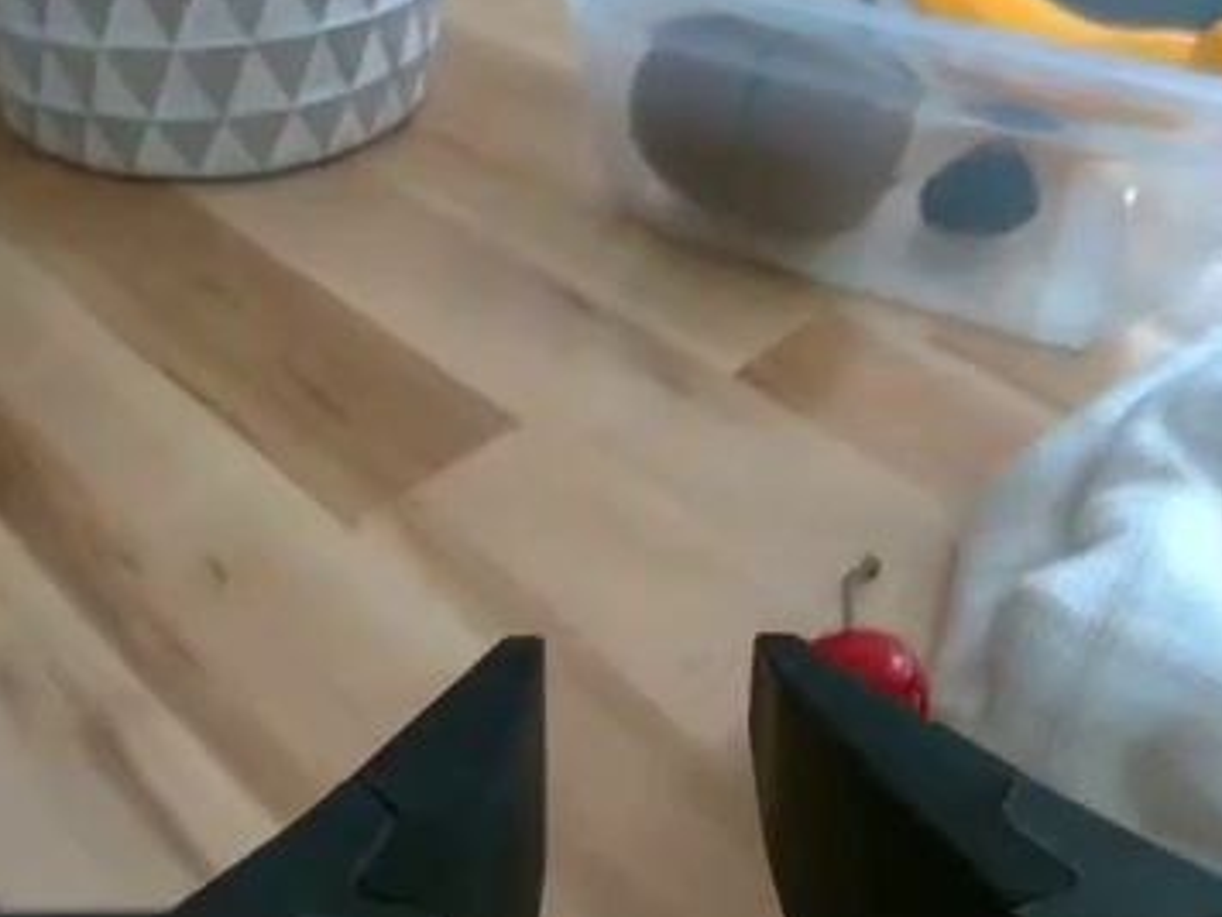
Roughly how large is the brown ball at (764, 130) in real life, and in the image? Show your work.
Real span ≈ 6.2 cm
Edges: (628, 92), (896, 167)
Span in pixels = sqrt((896 - 628)^2 + (167 - 92)^2) = 278 px
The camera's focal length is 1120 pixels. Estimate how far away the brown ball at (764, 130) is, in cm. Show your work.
Depth = focal length * real span / span in pixels = 1120 * 6.2 / 278 = 25.0 cm
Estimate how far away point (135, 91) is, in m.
0.268
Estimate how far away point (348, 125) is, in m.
0.293
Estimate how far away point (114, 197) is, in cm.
28.1
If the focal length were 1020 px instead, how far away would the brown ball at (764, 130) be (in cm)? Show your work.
Depth = focal length * real span / span in pixels = 1020 * 6.2 / 278 = 22.7 cm
